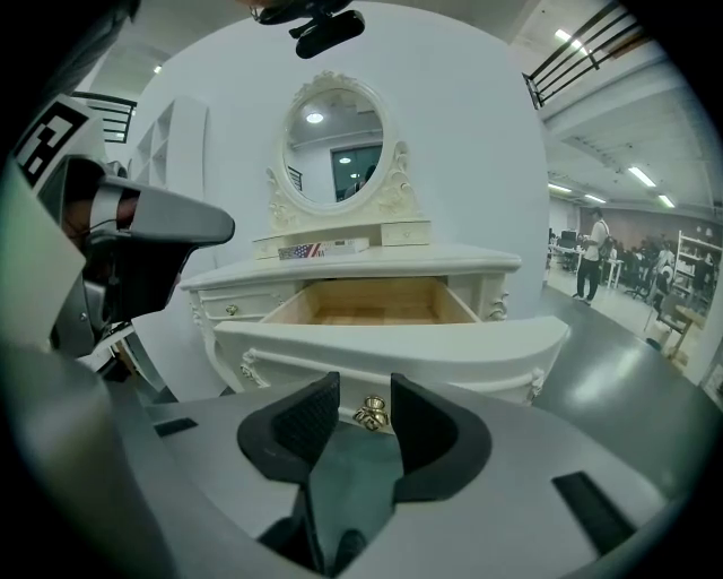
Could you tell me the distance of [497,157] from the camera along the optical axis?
0.511 m

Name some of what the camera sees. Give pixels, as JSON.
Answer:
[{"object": "knob", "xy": [369, 413]}]

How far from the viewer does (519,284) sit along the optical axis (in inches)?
26.12

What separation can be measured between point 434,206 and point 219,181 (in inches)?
45.04

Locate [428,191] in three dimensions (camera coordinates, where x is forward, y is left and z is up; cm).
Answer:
(60.4, -25.6, 39.2)

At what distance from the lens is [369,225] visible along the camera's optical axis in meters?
0.567

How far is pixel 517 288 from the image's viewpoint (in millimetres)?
669

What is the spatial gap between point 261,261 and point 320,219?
0.296m

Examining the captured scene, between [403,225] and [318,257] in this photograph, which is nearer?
[318,257]

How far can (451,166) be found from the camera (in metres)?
0.559

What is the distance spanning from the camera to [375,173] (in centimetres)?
59.3

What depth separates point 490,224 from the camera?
1.990 feet

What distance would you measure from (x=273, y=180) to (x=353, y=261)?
0.679 meters

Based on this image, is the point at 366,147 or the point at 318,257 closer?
the point at 318,257

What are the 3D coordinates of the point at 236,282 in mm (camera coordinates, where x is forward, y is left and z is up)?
(367, 319, 19)

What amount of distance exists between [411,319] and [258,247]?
2.166 ft

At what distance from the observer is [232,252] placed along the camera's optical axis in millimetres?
826

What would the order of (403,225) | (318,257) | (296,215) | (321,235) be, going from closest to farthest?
1. (318,257)
2. (403,225)
3. (321,235)
4. (296,215)
